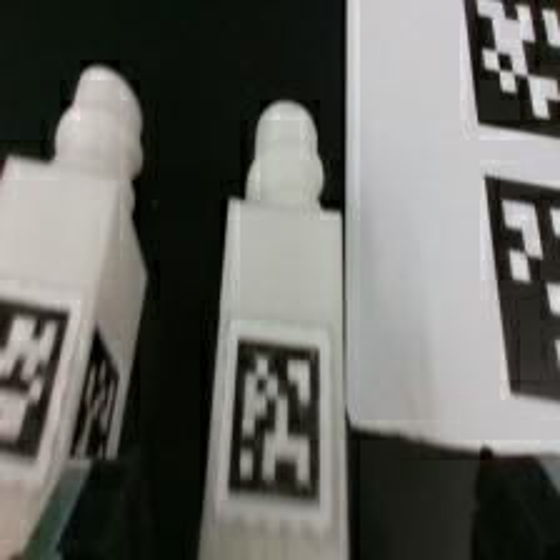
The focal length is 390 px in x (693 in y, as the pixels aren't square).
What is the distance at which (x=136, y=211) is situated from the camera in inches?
5.42

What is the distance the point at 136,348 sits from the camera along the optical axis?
0.124 meters

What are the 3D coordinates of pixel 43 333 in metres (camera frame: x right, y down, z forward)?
(-0.056, 0.008, 0.092)

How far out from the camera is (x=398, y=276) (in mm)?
135

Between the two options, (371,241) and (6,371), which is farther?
(371,241)

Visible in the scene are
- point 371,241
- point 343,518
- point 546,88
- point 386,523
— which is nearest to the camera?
point 343,518

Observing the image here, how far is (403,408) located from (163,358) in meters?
0.075

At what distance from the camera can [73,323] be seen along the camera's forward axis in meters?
0.094

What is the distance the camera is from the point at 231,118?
0.497ft

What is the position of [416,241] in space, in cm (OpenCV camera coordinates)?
(4.7, -0.7, 13.9)

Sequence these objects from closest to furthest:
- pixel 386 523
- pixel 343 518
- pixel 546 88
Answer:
1. pixel 343 518
2. pixel 386 523
3. pixel 546 88

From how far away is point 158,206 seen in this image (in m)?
0.139

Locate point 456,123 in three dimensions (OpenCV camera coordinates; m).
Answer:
(0.068, -0.034, 0.156)

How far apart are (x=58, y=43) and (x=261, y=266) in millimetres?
113

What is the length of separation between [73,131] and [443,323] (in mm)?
119

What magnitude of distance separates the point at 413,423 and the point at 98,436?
0.090 meters

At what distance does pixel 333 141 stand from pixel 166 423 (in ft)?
0.272

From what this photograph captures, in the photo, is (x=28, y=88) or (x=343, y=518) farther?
(x=28, y=88)

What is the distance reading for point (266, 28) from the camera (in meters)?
0.166

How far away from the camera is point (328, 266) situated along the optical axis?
0.102 m

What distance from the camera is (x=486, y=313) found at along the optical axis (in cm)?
13.3

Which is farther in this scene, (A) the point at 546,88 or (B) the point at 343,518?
(A) the point at 546,88
